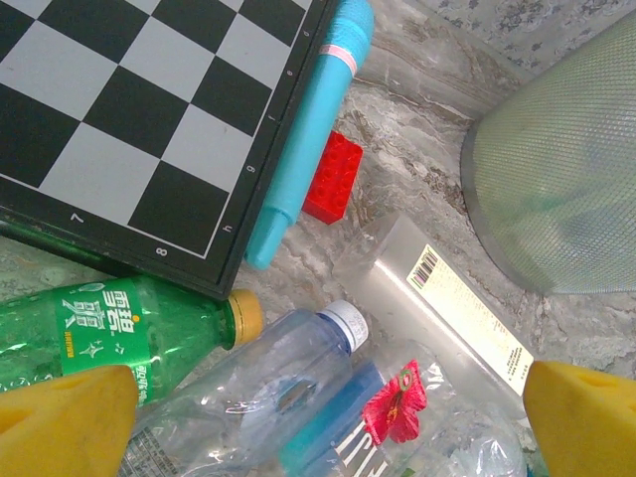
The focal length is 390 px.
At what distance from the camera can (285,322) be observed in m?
0.220

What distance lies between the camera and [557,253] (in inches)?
12.64

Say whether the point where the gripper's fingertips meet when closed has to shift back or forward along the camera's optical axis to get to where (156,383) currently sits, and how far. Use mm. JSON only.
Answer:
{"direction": "forward", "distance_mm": 76}

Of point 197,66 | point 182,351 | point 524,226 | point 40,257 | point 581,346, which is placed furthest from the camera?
point 581,346

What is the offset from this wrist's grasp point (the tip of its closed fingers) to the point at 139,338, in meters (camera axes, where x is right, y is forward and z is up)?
(-0.078, 0.069, -0.006)

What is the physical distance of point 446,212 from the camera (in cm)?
36.3

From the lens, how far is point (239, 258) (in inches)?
8.34

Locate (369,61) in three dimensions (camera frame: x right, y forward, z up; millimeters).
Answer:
(43, 360, 165)

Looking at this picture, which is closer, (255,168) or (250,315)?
(250,315)

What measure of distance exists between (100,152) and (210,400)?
0.433ft

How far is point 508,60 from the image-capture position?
503 millimetres

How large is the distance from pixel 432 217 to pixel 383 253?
12.6cm

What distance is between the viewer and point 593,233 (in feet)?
0.943

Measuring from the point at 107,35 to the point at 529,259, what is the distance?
354 mm

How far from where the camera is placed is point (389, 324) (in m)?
0.275

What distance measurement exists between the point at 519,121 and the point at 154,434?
35.3 cm

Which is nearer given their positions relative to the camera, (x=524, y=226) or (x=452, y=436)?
(x=452, y=436)

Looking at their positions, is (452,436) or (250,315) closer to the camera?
(250,315)

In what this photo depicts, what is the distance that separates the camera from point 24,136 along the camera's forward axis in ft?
0.578

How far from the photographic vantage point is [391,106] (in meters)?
0.360

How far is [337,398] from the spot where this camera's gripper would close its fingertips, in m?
0.138

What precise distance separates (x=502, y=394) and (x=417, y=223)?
0.148 meters

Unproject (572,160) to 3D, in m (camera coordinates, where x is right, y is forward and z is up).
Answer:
(0.185, 0.286, 0.058)

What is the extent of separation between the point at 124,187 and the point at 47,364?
0.087m

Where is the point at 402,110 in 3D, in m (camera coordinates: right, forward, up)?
(0.075, 0.366, 0.121)

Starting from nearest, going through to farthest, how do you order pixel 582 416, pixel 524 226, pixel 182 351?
pixel 582 416 → pixel 182 351 → pixel 524 226

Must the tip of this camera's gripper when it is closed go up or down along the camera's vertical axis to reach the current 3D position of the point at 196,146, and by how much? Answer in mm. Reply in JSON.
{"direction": "up", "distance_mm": 86}
